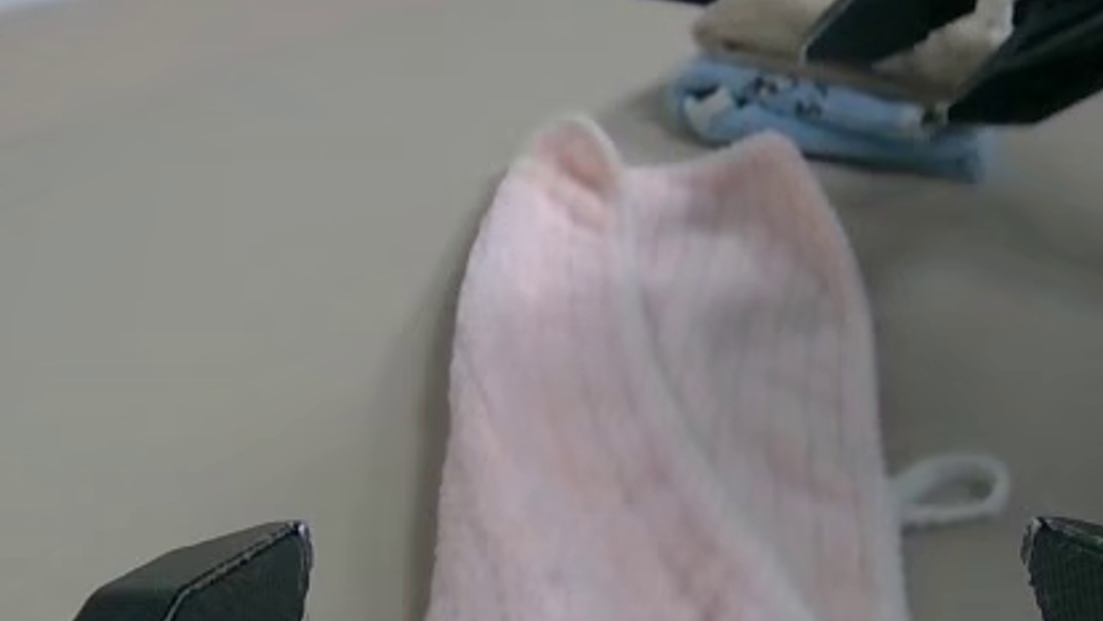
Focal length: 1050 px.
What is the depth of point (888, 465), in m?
0.319
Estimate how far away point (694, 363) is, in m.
0.343
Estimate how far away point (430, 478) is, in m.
0.303
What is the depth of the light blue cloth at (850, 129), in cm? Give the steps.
Actual span ≈ 16.7 cm
Endpoints: (669, 91), (987, 159)
Span in pixels = √((987 − 669)² + (159 − 91)²) = 325 px
Distance from the camera = focal length × actual span ÷ span in pixels = 1050 × 16.7 ÷ 325 = 54.0 cm
